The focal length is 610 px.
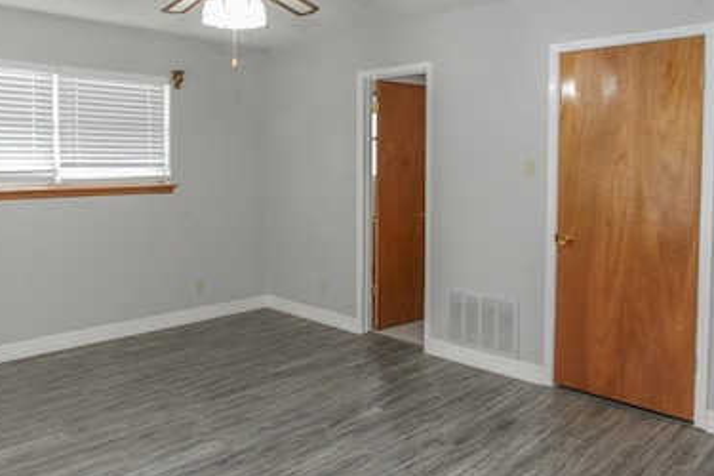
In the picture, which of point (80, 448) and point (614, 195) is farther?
point (614, 195)

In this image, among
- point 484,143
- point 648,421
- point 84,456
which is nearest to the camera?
point 84,456

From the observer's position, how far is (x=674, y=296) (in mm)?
3567

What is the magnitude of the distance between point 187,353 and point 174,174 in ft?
5.15

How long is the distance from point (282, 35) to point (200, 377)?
285 centimetres

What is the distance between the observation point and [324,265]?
216 inches

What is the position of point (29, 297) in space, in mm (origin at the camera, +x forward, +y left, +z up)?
(4444, 2420, -438)

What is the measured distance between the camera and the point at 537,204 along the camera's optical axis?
13.3 feet

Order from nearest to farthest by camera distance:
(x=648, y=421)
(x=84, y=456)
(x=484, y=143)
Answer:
(x=84, y=456) < (x=648, y=421) < (x=484, y=143)

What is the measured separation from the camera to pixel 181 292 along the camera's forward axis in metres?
5.37

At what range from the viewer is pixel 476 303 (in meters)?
4.45

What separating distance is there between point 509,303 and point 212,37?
3276mm

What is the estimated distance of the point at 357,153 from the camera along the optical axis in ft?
16.6

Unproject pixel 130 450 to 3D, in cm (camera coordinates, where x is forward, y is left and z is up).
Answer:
(314, 115, -107)

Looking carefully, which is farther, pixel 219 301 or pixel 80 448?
pixel 219 301

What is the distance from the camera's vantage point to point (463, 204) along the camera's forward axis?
14.6ft

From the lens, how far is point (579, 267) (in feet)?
12.9

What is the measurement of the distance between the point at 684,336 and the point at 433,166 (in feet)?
6.37

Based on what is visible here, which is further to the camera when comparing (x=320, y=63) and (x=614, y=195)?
(x=320, y=63)

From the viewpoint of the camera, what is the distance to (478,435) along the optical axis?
3408mm

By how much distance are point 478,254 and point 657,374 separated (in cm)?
131

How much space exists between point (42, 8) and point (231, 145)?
1.98 meters

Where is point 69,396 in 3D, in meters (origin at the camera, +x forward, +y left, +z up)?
(3.77, 1.77, -0.97)
